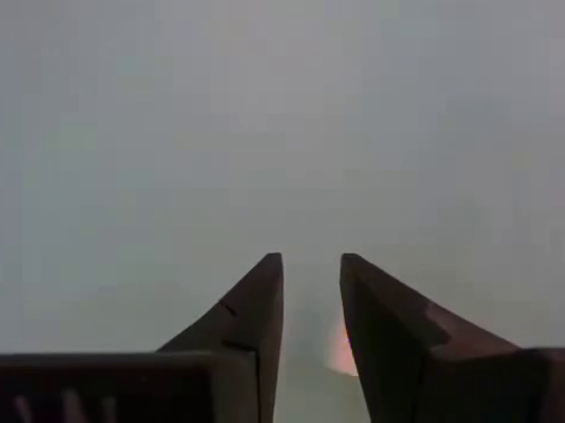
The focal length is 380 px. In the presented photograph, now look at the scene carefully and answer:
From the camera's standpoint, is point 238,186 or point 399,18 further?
point 399,18

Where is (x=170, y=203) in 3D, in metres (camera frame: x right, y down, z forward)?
(-0.052, -0.004, 0.180)

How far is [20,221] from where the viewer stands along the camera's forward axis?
0.184 meters

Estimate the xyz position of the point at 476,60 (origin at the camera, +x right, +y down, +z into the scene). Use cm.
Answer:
(9.8, -7.7, 19.4)

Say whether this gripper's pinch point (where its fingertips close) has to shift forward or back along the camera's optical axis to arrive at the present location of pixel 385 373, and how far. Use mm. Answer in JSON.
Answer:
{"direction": "back", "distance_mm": 34}

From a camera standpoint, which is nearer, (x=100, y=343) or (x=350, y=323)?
(x=350, y=323)

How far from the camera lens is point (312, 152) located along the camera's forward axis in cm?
18.3

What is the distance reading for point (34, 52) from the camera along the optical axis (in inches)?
8.96

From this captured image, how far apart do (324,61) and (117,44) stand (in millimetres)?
122

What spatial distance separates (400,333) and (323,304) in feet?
0.291

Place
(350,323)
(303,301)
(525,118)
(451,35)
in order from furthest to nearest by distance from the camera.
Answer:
(451,35) > (525,118) > (303,301) > (350,323)

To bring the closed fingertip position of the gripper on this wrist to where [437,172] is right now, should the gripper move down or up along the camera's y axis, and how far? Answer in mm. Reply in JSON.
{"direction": "up", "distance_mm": 36}

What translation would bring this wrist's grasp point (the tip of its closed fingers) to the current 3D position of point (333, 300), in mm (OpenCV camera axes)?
(10, 17, 46)

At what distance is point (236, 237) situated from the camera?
0.558 ft

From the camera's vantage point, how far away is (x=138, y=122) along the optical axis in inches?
7.87

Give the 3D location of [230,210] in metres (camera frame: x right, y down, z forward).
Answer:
(-0.024, 0.000, 0.176)

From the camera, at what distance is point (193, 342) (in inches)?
2.37

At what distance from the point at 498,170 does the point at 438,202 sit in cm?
3.1

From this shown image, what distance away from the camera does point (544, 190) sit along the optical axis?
0.163m

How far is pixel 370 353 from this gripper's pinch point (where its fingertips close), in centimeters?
3.0

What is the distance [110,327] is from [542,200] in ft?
0.622

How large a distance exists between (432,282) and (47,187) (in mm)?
185

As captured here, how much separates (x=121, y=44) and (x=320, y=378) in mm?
209

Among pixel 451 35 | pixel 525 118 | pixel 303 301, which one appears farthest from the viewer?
pixel 451 35

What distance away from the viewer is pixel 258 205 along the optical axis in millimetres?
175

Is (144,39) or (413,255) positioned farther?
(144,39)

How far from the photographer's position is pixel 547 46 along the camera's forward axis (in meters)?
0.192
